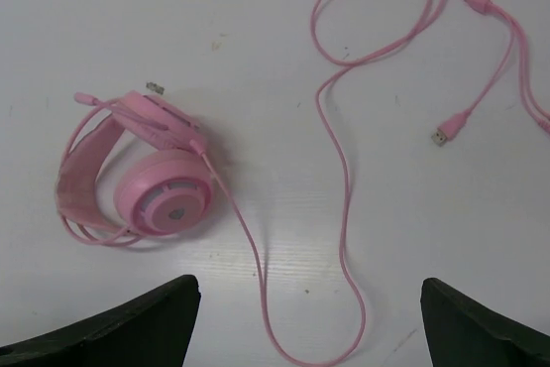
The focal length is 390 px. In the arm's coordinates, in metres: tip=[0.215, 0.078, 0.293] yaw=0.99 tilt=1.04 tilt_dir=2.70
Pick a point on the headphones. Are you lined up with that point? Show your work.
Headphones: pixel (163, 195)
Where the gripper would land if lowered vertically: (378, 292)
Gap right in the picture ≈ -0.207 m
Gap up in the picture ≈ 0.096 m
Picture right, in the arm's axes = (cos(yaw), sin(yaw)) = (cos(0.99), sin(0.99)) = (0.549, 0.836)
Picture up, in the arm's axes = (-sin(yaw), cos(yaw)) = (-0.836, 0.549)
Move = gap right · picture right + gap up · picture up = -0.207 · (0.549, 0.836) + 0.096 · (-0.836, 0.549) = (-0.194, -0.120) m
Goal = tip + move = (0.215, 0.078) + (-0.194, -0.120) = (0.021, -0.042) m
Distance to move = √((-0.194)² + (-0.120)²) = 0.228 m
Lined up (within 0.02 m)? 0.228 ≥ 0.02, so no
